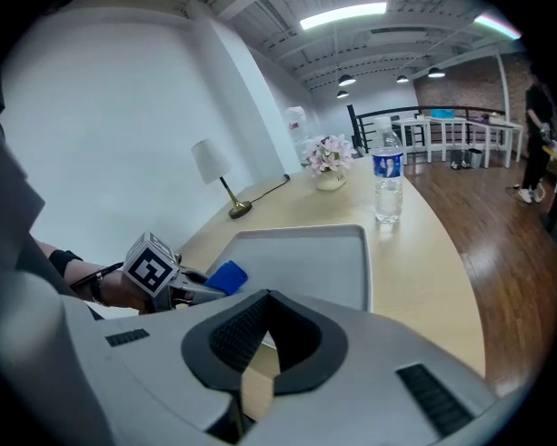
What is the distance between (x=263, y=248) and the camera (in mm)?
370

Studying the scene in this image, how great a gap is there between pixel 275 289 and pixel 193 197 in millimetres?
767

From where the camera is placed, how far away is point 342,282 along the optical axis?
0.214 meters

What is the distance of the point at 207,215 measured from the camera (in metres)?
0.823

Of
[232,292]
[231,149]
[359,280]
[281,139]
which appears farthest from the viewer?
[281,139]

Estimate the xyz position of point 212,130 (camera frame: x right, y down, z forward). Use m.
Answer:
(-0.506, -0.723, 0.873)

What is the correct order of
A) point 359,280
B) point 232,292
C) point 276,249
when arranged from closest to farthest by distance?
1. point 359,280
2. point 232,292
3. point 276,249

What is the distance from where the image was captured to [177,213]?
654 mm

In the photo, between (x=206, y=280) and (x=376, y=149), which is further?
(x=206, y=280)

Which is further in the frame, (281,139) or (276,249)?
(281,139)

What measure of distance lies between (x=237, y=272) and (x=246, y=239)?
0.178m

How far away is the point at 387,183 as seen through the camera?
9.30 inches

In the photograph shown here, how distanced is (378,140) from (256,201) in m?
0.618

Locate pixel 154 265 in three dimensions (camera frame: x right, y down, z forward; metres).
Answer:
(-0.181, 0.063, 0.153)

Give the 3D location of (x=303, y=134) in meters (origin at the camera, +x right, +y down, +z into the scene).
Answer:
(0.346, -1.162, 1.618)

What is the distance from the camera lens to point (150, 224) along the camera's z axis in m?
0.522

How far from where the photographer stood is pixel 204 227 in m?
0.743

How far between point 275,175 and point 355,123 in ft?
11.659

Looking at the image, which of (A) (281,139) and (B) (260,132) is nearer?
(B) (260,132)

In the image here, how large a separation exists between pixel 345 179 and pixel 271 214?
0.346 m

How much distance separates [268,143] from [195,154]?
823 millimetres

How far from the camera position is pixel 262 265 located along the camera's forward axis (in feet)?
1.055

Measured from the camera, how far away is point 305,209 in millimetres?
481
